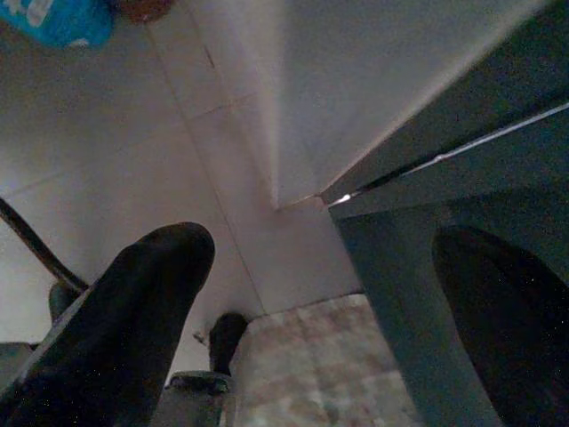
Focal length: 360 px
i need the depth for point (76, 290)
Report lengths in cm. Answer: 60.2 cm.
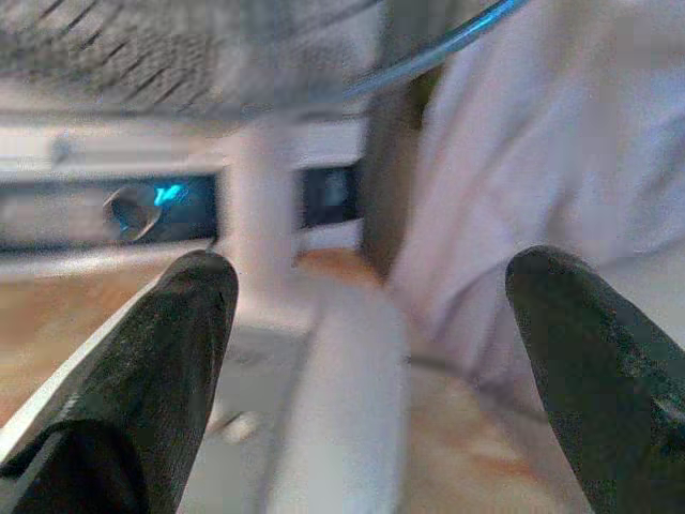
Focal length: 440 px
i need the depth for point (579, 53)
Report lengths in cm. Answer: 29.7 cm.
